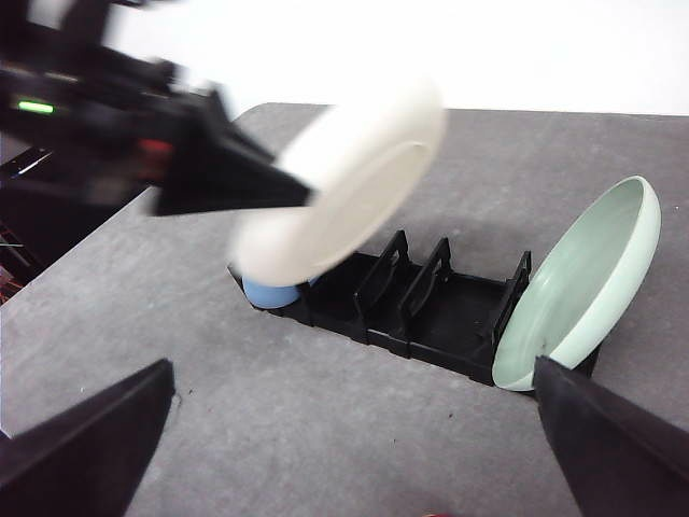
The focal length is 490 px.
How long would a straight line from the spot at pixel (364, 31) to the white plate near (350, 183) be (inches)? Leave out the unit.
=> 24.7
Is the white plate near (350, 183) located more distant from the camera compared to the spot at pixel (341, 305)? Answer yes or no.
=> No.
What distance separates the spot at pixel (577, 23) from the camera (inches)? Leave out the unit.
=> 25.6
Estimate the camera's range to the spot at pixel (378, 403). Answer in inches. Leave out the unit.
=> 18.9
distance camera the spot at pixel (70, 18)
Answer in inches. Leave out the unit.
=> 8.5
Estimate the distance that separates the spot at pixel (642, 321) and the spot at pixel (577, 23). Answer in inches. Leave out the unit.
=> 16.5
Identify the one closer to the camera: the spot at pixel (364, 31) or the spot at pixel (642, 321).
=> spot at pixel (642, 321)
